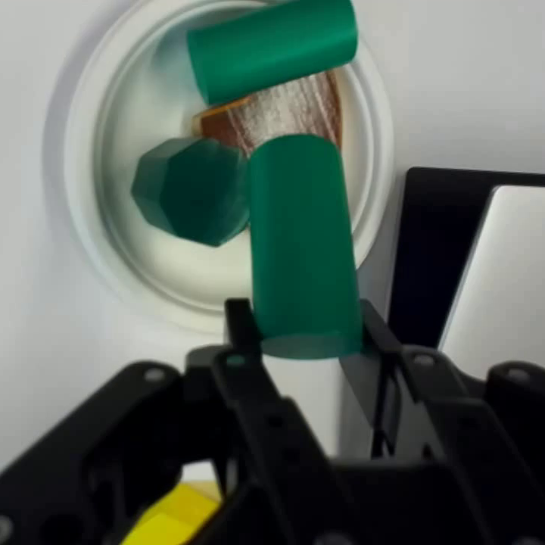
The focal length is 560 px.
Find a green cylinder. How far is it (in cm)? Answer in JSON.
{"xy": [304, 243], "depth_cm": 15.2}
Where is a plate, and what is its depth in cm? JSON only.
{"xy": [182, 269], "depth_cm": 24.8}
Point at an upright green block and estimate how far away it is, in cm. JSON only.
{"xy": [191, 191], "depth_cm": 19.9}
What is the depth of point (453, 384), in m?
0.116
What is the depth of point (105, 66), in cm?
21.4
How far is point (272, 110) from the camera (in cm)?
24.1
